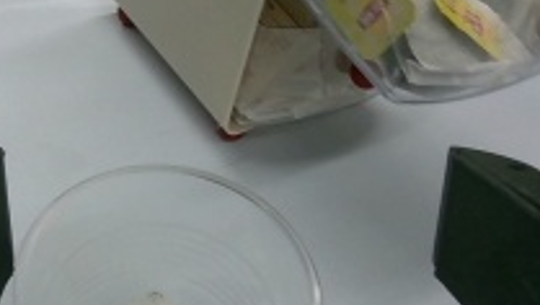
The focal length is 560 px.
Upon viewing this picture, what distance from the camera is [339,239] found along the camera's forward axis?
27.9 centimetres

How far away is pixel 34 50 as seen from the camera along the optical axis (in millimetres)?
328

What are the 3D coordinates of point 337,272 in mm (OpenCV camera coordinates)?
(29, 54, 264)

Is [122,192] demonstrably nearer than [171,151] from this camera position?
Yes

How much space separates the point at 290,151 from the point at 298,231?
5.7 cm

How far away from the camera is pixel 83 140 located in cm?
28.3

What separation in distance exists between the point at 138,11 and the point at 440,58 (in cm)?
19.8

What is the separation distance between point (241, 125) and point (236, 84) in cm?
2.9

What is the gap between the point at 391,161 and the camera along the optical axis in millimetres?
333

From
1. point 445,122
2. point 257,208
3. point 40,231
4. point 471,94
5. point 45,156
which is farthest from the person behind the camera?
point 445,122

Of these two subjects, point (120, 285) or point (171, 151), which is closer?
point (120, 285)

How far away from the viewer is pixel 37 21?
0.35m

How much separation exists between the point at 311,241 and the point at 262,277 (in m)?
0.12

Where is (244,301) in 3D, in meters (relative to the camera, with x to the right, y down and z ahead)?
(-0.008, 0.042, 0.162)

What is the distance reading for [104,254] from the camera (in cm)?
15.5

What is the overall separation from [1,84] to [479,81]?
24.1cm

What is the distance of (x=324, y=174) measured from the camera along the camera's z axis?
12.24 inches

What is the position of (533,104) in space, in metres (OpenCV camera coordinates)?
(0.178, -0.033, 0.416)

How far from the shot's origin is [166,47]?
31.8 centimetres

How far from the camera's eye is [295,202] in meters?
0.29

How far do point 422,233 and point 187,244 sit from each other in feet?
0.54

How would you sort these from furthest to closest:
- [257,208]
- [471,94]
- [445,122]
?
[445,122] → [471,94] → [257,208]

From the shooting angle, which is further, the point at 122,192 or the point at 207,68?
the point at 207,68
